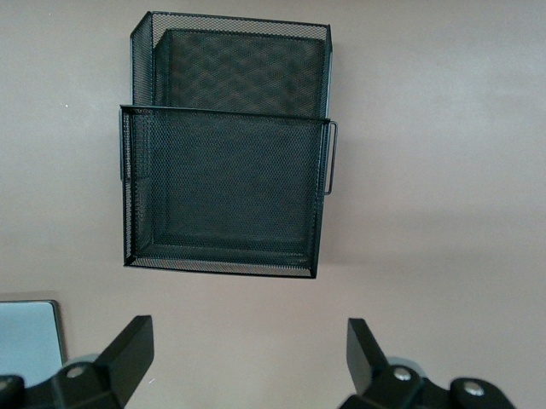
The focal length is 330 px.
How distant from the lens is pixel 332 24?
509 millimetres

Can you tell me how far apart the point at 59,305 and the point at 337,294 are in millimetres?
501

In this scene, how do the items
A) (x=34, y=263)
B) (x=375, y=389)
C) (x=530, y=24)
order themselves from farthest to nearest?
(x=34, y=263)
(x=530, y=24)
(x=375, y=389)

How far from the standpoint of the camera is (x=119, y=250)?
1.875 feet

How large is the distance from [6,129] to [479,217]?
80.3 centimetres

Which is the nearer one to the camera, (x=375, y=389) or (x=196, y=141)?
(x=375, y=389)

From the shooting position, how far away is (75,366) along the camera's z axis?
0.354 ft

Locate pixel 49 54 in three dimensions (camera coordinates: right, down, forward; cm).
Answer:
(-35.6, -23.8, 51.5)

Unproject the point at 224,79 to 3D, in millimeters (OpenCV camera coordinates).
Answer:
(-80, -200, 521)

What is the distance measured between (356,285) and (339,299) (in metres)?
0.04

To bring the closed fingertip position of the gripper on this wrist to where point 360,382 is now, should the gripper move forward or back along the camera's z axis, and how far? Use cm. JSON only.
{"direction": "back", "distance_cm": 3.9}

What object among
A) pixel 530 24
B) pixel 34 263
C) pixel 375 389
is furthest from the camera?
pixel 34 263

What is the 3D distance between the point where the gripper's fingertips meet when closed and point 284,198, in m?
0.40

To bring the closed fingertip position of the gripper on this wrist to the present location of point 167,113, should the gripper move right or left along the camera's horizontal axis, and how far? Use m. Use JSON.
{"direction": "left", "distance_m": 0.124}

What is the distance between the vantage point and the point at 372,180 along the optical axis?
0.55 metres

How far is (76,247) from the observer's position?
571mm

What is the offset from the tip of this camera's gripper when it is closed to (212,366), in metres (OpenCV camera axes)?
(-0.107, 0.242, 0.450)

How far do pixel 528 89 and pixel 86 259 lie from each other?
31.18 inches

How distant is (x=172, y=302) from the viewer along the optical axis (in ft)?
1.94

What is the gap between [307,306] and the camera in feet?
1.94

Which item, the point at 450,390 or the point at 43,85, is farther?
the point at 43,85

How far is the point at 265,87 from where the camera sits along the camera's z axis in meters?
0.52

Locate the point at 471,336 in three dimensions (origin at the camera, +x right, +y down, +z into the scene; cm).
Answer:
(36.1, 24.2, 60.1)

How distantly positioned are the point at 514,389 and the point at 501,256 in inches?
10.56

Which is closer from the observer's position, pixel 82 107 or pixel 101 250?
pixel 82 107

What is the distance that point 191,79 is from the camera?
52.0cm

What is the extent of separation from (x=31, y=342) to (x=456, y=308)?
2.523 ft
